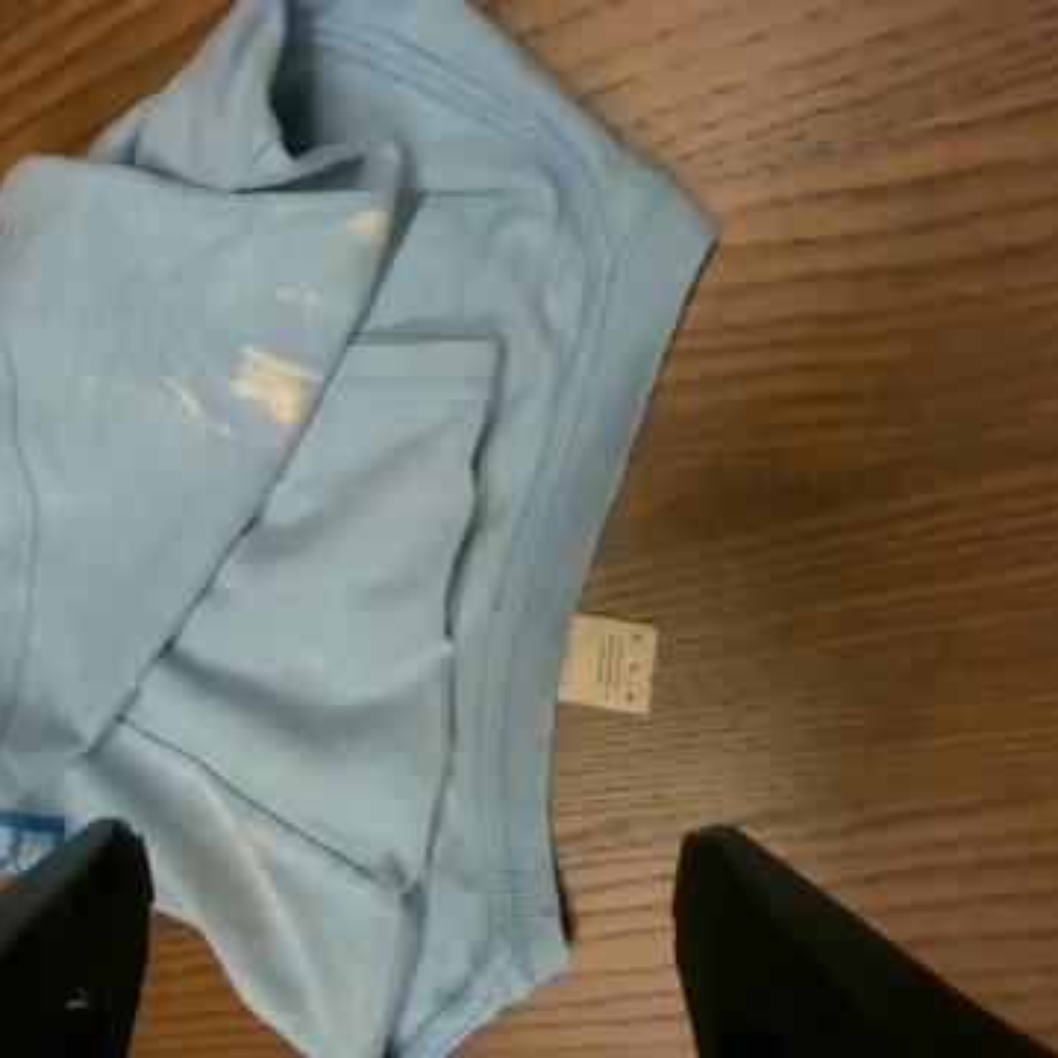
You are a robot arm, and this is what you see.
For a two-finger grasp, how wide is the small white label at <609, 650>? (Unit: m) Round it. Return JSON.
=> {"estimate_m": 0.02}
